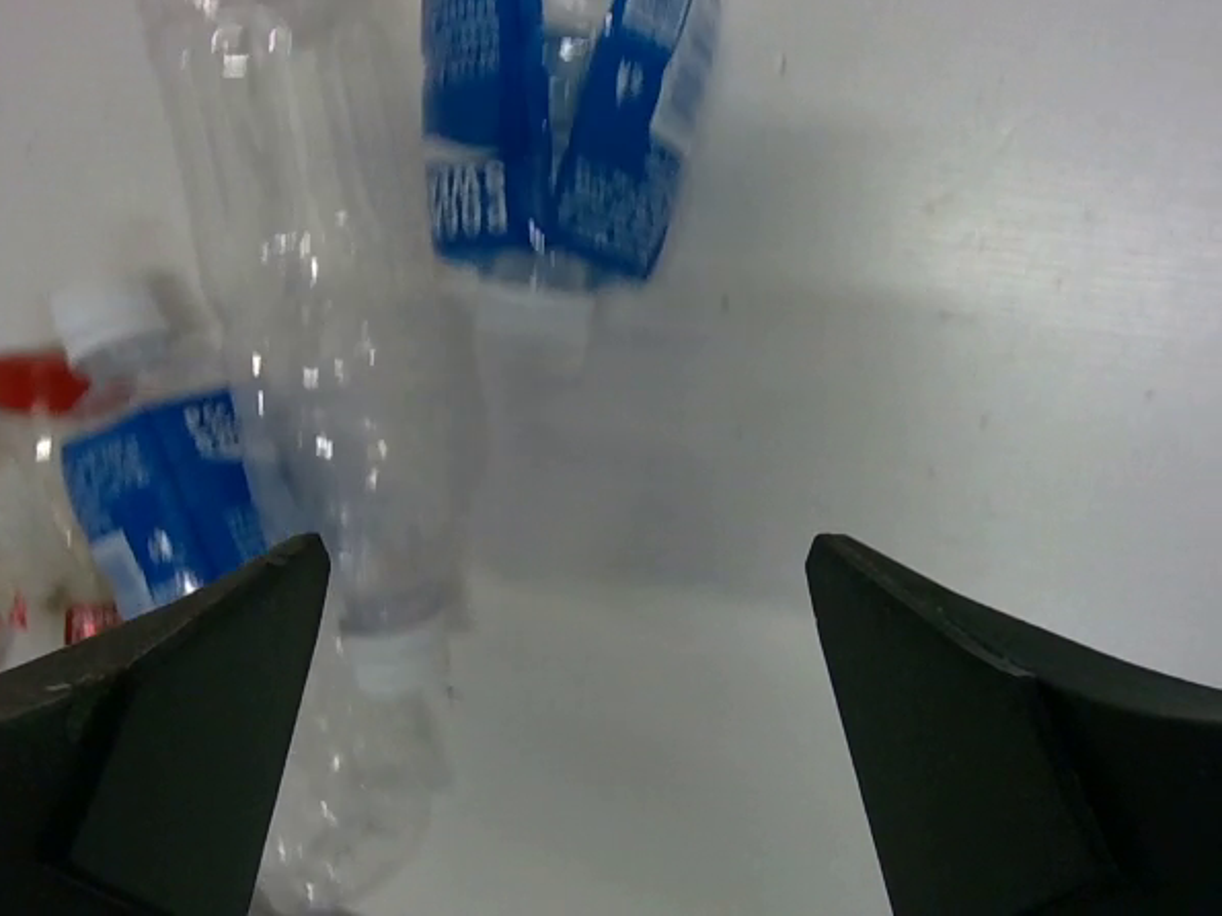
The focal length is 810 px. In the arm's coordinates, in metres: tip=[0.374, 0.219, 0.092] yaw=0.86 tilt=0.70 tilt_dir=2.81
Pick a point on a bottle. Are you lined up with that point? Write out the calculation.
Bottle: pixel (27, 582)
Where the gripper would land if it went straight down: (669, 441)
Offset right in the picture: about -0.218 m
Offset up in the picture: about -0.053 m
Picture right, in the arm's axes = (cos(yaw), sin(yaw)) = (cos(0.86), sin(0.86)) = (0.652, 0.758)
Picture up, in the arm's axes = (-sin(yaw), cos(yaw)) = (-0.758, 0.652)
Move = offset right * picture right + offset up * picture up = -0.218 * (0.652, 0.758) + (-0.053) * (-0.758, 0.652) = (-0.102, -0.200) m
New position = tip + move = (0.374, 0.219) + (-0.102, -0.200) = (0.272, 0.019) m
Distance to move = sqrt((-0.102)^2 + (-0.200)^2) = 0.225 m
Lined up (within 0.02 m)? 0.225 >= 0.02, so no
